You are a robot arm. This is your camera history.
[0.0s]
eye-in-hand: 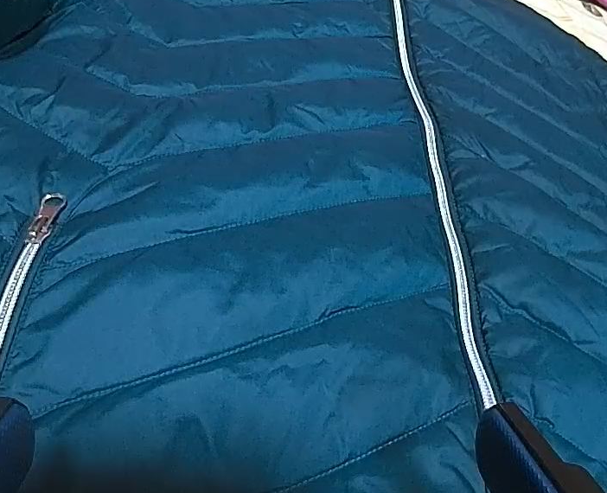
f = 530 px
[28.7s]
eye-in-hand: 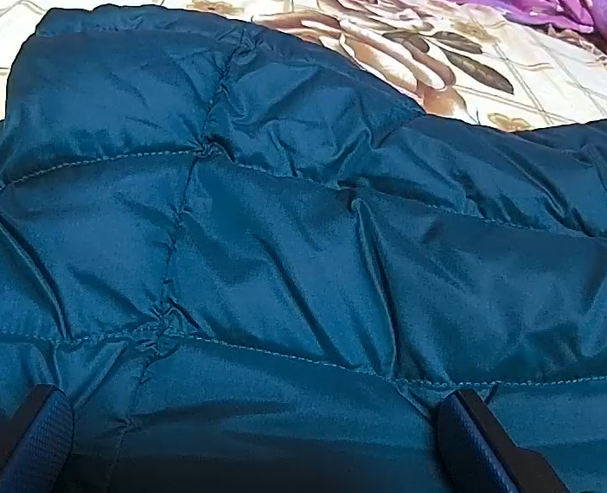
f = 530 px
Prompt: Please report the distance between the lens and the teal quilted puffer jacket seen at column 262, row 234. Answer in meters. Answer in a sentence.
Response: Along the camera's viewing axis, the teal quilted puffer jacket seen at column 262, row 234 is 0.129 metres out.

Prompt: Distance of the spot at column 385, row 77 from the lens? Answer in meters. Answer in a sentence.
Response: The camera is separated from the spot at column 385, row 77 by 0.364 metres.

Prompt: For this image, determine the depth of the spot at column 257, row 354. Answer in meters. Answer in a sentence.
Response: Looking through the camera, the spot at column 257, row 354 is about 0.119 metres away.

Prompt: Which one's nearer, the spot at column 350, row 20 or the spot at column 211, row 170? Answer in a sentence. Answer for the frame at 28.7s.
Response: In the comparison between the spot at column 350, row 20 and the spot at column 211, row 170, the closer to the camera is the spot at column 211, row 170.

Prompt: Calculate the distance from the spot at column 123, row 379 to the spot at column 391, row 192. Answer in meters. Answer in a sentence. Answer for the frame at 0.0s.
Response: The distance of the spot at column 123, row 379 from the spot at column 391, row 192 is about 0.145 metres.

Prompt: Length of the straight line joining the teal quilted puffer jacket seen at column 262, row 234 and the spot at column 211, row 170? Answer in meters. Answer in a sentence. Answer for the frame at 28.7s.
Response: Going straight from the teal quilted puffer jacket seen at column 262, row 234 to the spot at column 211, row 170 covers 0.024 metres.

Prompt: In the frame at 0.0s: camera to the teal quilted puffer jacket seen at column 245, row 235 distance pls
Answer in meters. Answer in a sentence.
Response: From the lens, the teal quilted puffer jacket seen at column 245, row 235 is about 0.199 metres away.

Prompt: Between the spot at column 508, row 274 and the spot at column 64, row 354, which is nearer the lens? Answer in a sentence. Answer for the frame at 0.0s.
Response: Of the spot at column 64, row 354 and the spot at column 508, row 274, the one in front from the camera's view is the spot at column 64, row 354.

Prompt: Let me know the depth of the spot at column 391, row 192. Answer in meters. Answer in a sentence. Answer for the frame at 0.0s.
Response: Seen from the camera, the spot at column 391, row 192 lies at a depth of 0.241 metres.

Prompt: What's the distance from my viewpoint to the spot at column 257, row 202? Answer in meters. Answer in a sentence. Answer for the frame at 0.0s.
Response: From the lens, the spot at column 257, row 202 is about 0.211 metres away.

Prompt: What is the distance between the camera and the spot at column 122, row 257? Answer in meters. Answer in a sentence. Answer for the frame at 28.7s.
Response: The estimated depth of the spot at column 122, row 257 from the camera is 0.121 metres.

